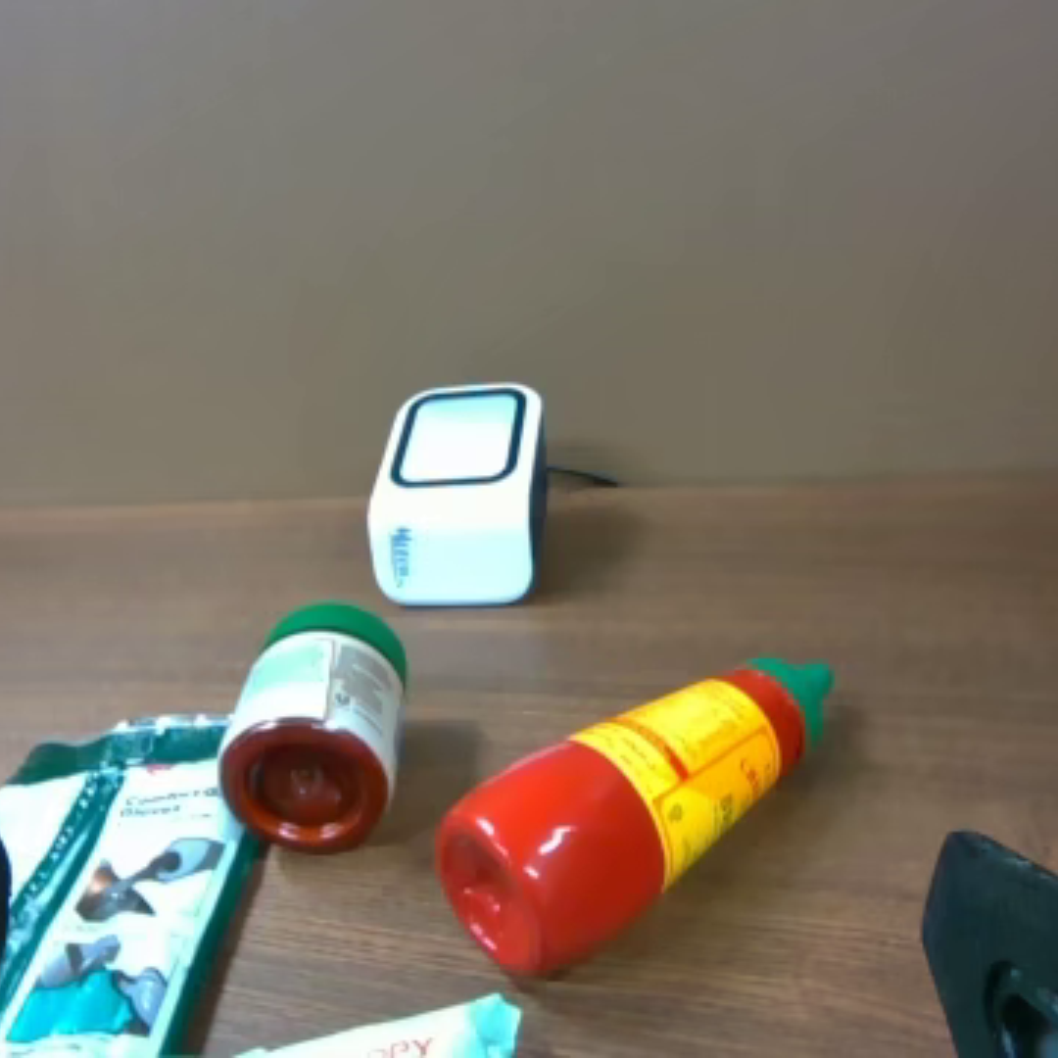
> Going by the image alone, is the bottle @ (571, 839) on the right or the left of the green packet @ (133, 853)?
[a] left [b] right
b
> If the fingers spread to 2.2 cm, is the bottle narrow enough for them?
[a] No [b] Yes
a
